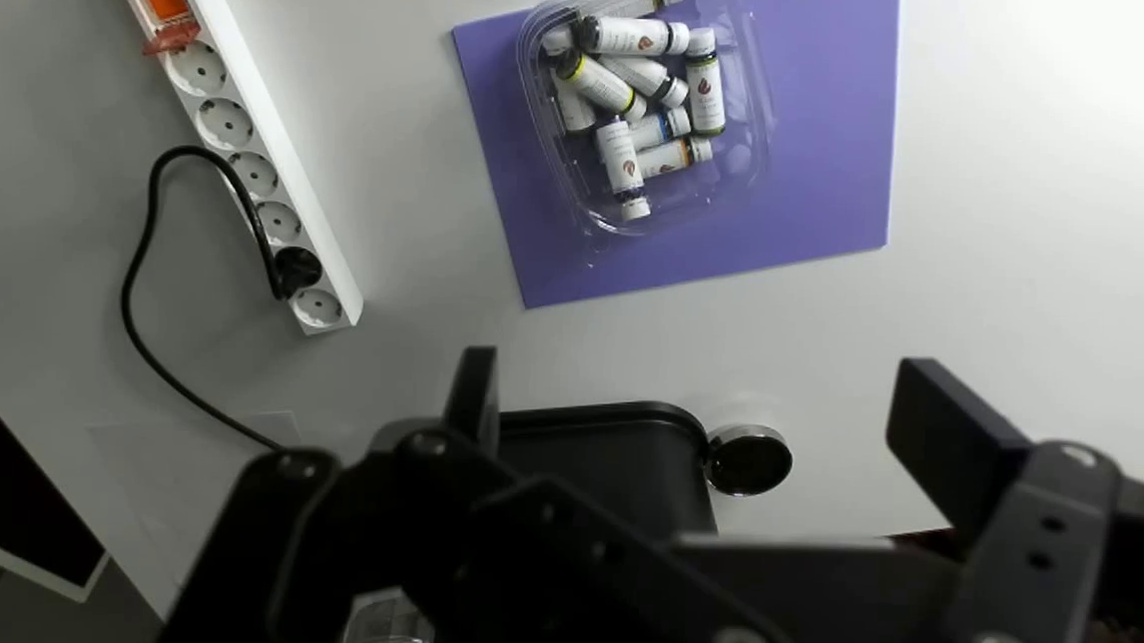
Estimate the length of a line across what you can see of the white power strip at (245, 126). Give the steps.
Physical size ≈ 5.6 cm
Edges: (207, 147), (275, 111)
Apparent size = √((275 − 207)² + (147 − 111)²) = 77 px
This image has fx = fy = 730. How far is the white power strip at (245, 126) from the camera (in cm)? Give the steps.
Depth = focal length × physical size / apparent size = 730 × 5.6 / 77 = 53.1 cm
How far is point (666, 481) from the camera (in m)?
0.672
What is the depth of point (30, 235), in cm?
62.3
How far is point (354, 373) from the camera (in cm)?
71.9
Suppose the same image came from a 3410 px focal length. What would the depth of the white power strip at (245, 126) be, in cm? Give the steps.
Depth = focal length × physical size / apparent size = 3410 × 5.6 / 77 = 248.0 cm
